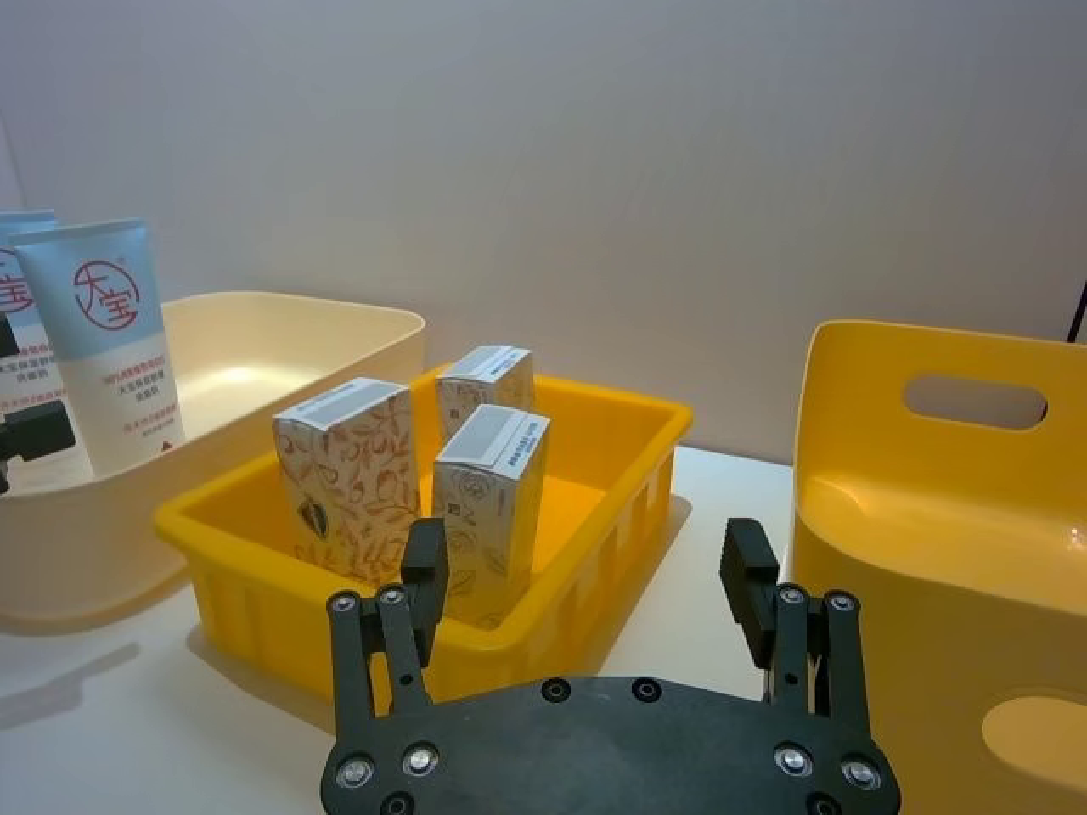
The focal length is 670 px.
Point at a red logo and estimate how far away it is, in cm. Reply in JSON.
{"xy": [107, 301], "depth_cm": 35.7}
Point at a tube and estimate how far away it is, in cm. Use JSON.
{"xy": [89, 272], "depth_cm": 34.7}
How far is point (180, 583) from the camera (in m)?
0.350
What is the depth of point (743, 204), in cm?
44.7
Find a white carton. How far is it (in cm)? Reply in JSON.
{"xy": [493, 374], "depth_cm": 35.9}
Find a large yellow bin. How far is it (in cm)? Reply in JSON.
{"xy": [948, 522], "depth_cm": 43.1}
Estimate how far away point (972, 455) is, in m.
0.429
